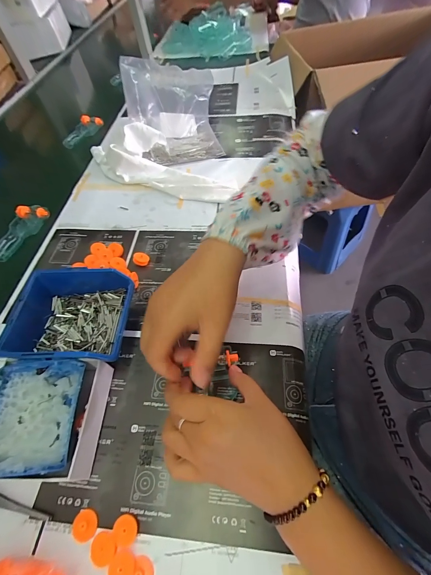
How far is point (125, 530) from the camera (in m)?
0.232
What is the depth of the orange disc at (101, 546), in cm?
22.8
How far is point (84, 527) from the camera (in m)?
0.237
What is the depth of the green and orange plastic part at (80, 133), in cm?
66.6
